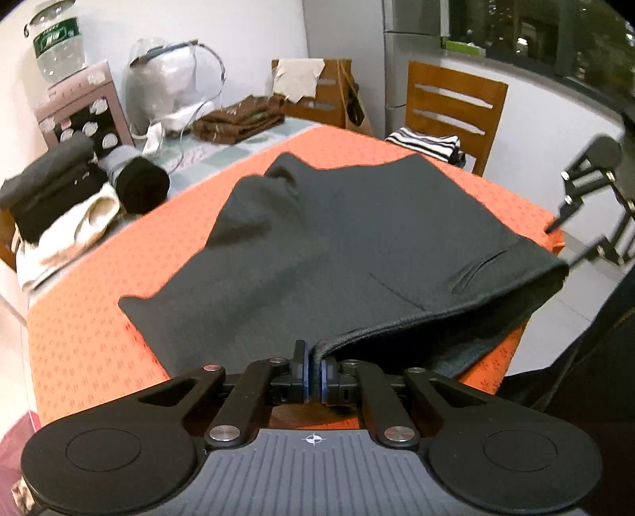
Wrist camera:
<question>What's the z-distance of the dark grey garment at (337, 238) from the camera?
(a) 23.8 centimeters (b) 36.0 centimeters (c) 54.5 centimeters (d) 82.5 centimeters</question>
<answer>b</answer>
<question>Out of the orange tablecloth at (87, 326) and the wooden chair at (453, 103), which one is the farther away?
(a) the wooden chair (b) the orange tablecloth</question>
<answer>a</answer>
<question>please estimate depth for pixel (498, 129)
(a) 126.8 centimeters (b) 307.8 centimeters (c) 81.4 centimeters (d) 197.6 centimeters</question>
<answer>a</answer>
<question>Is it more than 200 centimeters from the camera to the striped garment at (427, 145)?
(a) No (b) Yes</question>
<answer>a</answer>
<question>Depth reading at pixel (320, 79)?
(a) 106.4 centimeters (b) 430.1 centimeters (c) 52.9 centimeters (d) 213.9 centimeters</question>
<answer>a</answer>
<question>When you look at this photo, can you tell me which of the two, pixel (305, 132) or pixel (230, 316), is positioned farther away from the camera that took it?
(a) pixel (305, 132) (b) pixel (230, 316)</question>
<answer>a</answer>
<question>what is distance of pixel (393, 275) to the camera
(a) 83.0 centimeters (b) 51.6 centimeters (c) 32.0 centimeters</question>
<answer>c</answer>
